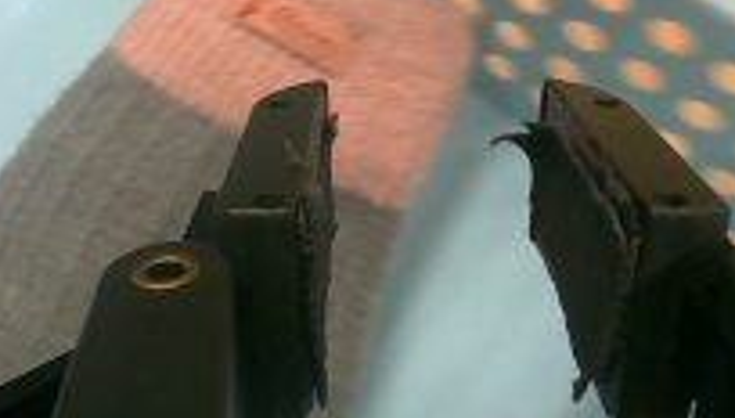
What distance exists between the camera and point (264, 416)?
0.086 metres

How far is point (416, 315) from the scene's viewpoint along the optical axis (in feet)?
0.667

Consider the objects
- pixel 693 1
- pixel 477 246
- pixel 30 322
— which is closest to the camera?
pixel 693 1

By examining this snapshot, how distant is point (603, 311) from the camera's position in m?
0.088

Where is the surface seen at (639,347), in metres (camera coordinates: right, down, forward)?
(0.029, 0.015, 0.084)

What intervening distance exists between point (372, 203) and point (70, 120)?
0.248 feet

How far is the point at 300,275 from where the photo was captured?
82 millimetres

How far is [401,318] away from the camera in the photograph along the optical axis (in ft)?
0.666

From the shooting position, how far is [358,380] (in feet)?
0.649

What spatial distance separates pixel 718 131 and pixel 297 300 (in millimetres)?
119

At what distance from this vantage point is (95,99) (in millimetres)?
189

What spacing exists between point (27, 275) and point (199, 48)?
6.6 centimetres

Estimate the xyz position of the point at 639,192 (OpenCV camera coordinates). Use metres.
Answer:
(0.029, -0.002, 0.082)

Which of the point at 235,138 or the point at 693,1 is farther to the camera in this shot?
the point at 235,138

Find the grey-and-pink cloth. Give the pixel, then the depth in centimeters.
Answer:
(163,163), 18.2 centimeters

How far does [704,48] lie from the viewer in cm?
14.9

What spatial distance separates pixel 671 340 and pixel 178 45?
141 mm
